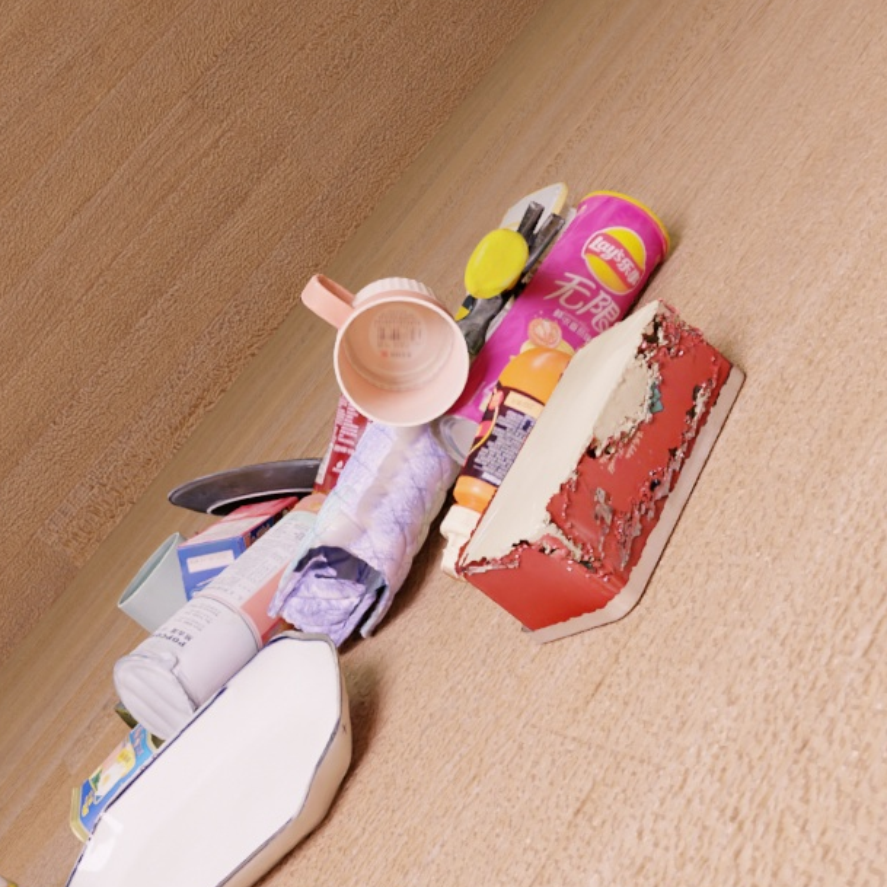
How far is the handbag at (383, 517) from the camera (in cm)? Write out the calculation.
Edges: (456, 416), (331, 643)
Physical span parallel to the image plane ≈ 18.1 cm
Span in pixels = √((456 − 331)² + (643 − 416)²) = 259 px
Focal length ≈ 1340 px
Depth = focal length × physical span / span in pixels = 1340 × 18.1 / 259 = 93.6 cm
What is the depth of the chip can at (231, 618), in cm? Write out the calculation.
Edges: (113, 682), (325, 496)
Physical span parallel to the image plane ≈ 20.3 cm
Span in pixels = √((325 − 113)² + (682 − 496)²) = 282 px
Depth = focal length × physical span / span in pixels = 1340 × 20.3 / 282 = 96.5 cm
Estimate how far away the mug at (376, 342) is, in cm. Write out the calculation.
Edges: (308, 281), (457, 399)
Physical span parallel to the image plane ≈ 12.4 cm
Span in pixels = √((457 − 308)² + (399 − 281)²) = 190 px
Depth = focal length × physical span / span in pixels = 1340 × 12.4 / 190 = 87.5 cm
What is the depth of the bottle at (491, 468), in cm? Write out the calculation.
Edges: (563, 343), (442, 571)
Physical span parallel to the image plane ≈ 15.5 cm
Span in pixels = √((563 − 442)² + (571 − 343)²) = 258 px
Depth = focal length × physical span / span in pixels = 1340 × 15.5 / 258 = 80.5 cm
